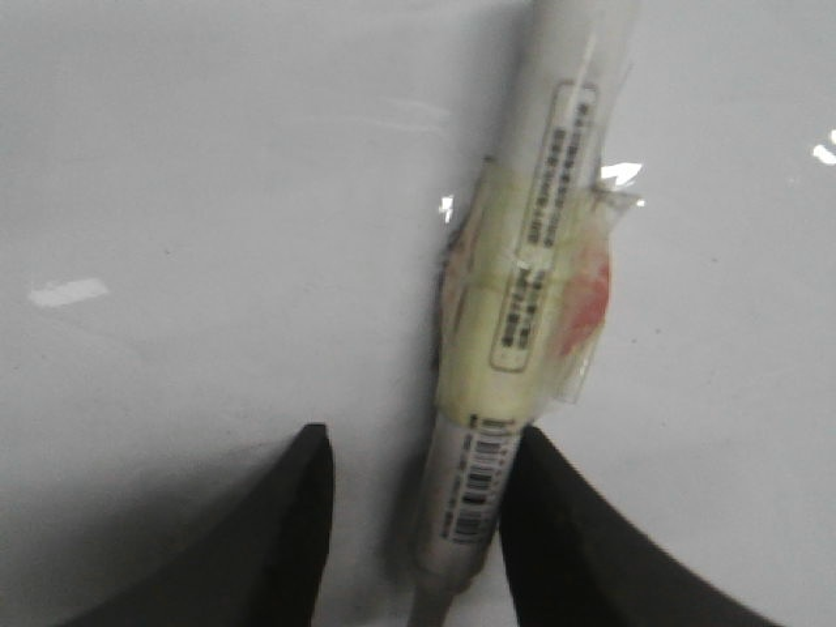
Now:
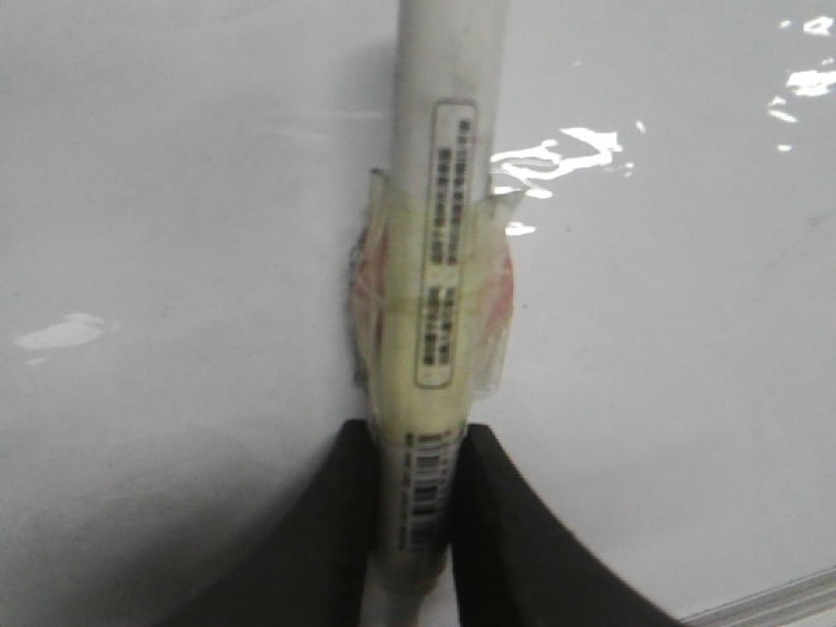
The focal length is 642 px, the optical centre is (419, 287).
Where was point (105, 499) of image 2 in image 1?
[225, 461]
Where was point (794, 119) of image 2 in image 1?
out of view
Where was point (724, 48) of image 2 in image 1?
out of view
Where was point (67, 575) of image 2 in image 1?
[174, 532]
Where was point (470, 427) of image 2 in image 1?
on the gripper
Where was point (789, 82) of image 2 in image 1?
out of view
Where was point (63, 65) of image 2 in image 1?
[265, 30]
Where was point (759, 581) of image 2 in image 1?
out of view
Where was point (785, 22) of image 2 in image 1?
out of view
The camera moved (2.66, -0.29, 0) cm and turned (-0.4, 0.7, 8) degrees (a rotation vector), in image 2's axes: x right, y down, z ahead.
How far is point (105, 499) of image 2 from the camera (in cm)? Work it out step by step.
Match in image 1: (225, 461)
Lens distortion: small
Without the rotation = (225, 461) rotated by (0.4, -0.7, -8) degrees = (243, 483)
Parallax in x = 243 - 105 = 138 px
Pixels from centre = 243 - 419 = -176 px
Depth = (focal length · move right - pixels from centre · move ahead) / parallax = (642 · 2.66 - (-176) · 0) / 138 = (1707.72 - 0) / 138 = 1707.72 / 138 = 12.4 cm
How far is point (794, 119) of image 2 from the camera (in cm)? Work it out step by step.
Match in image 1: out of view, so can't triangulate
Depth ≈ 12.5 cm
